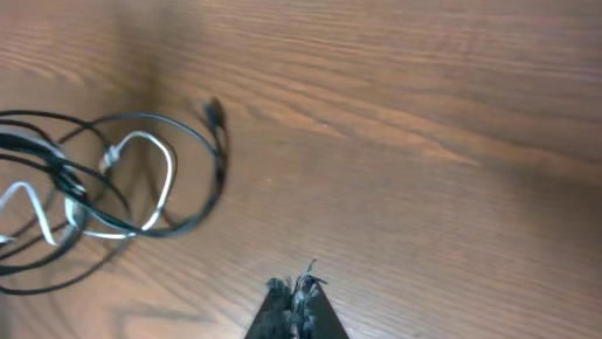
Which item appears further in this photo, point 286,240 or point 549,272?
point 286,240

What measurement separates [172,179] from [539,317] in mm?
319

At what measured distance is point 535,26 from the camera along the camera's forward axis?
0.983 feet

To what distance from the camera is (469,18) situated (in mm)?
320

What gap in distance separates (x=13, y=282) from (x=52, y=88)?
0.803 ft

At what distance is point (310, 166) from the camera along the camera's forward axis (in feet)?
1.073

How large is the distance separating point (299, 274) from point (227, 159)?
5.05 inches

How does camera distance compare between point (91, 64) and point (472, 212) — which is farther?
point (91, 64)

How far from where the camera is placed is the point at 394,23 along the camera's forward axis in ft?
1.119

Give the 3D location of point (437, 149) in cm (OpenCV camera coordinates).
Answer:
(10.5, -1.6, 29.6)

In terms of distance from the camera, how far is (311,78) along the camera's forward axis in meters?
0.353

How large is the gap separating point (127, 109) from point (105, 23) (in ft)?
0.482

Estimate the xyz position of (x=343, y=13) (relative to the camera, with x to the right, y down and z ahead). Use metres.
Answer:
(0.039, -0.148, 0.363)

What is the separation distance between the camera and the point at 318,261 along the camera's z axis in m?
0.300

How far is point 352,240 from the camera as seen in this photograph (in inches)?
11.67

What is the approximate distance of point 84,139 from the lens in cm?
43.2

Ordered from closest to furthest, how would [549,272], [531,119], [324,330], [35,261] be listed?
1. [324,330]
2. [549,272]
3. [531,119]
4. [35,261]

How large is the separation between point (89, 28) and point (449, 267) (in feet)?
1.684

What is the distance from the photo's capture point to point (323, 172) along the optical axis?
0.321 metres

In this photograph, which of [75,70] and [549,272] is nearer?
[549,272]

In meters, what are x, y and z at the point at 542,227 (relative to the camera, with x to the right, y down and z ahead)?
(0.162, 0.039, 0.257)

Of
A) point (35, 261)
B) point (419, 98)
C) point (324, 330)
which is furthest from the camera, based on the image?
point (35, 261)

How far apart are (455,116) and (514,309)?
143 millimetres
